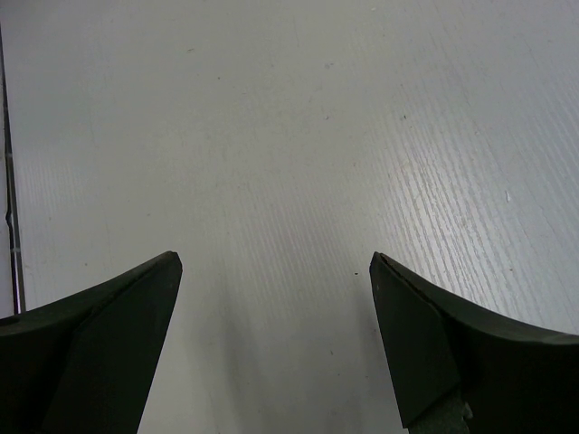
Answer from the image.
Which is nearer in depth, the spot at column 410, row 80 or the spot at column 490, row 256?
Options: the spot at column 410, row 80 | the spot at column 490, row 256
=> the spot at column 490, row 256
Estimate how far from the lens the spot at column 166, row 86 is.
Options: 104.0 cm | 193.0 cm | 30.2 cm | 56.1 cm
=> 30.2 cm
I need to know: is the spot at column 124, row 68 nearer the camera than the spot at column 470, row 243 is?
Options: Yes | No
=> No
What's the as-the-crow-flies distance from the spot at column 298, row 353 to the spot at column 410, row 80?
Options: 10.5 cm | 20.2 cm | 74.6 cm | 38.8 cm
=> 20.2 cm
